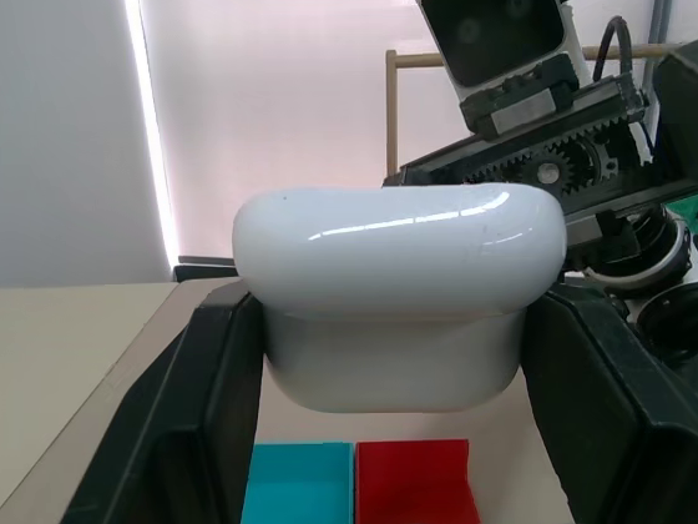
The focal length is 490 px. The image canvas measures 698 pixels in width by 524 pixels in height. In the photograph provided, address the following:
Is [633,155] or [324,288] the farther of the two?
[633,155]

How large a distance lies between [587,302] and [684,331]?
0.26 metres

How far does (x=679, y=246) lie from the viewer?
0.917 feet

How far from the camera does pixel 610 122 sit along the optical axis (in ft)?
0.44

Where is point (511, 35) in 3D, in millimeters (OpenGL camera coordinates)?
(52, 72, -157)

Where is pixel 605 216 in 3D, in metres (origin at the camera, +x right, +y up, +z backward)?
(0.073, 0.013, -0.141)

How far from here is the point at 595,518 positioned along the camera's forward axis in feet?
0.22

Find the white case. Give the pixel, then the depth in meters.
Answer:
[398, 290], 0.076 meters

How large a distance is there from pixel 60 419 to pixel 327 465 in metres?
0.27

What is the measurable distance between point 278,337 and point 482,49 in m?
0.12

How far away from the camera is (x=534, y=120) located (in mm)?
143

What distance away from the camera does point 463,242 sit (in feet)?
0.24

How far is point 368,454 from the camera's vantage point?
31.2cm

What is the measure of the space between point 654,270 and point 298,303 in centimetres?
27.3

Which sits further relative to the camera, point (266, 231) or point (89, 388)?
point (89, 388)

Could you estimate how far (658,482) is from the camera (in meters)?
0.06

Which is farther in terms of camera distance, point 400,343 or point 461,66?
point 461,66

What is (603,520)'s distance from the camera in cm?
6.7
